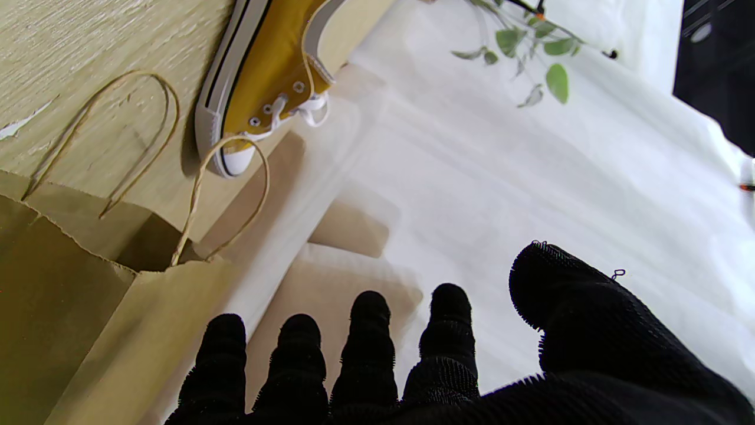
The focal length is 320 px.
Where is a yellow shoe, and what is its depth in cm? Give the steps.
Pixel: (268, 81)
Edges: (211, 67), (329, 86)
Size in the image = sqrt((329 - 211)^2 + (86 - 67)^2) = 120 px
Real size ≈ 10.0 cm
Distance from the camera = focal length * real size / size in the image = 320 * 10.0 / 120 = 26.7 cm
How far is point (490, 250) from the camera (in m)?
0.642
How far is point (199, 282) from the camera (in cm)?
22.8
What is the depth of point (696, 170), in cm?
82.7
